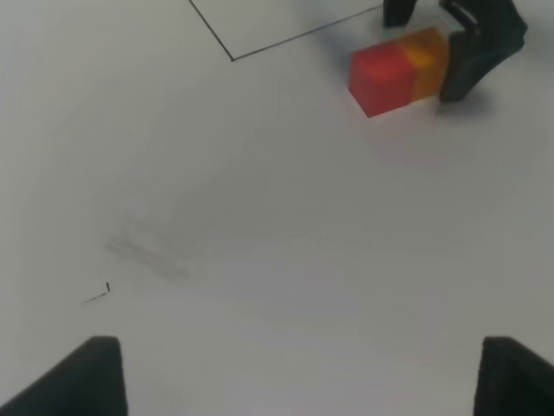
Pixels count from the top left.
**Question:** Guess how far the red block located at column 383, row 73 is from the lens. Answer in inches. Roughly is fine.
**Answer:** 18 inches

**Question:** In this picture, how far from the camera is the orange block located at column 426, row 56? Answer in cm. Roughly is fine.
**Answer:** 45 centimetres

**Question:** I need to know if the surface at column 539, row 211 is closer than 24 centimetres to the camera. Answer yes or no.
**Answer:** No

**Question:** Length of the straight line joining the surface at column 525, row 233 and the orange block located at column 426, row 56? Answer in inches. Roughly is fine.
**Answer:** 6 inches

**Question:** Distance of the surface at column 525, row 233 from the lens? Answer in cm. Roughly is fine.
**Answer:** 39 centimetres

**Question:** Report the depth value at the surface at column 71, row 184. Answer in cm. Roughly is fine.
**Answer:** 45 centimetres

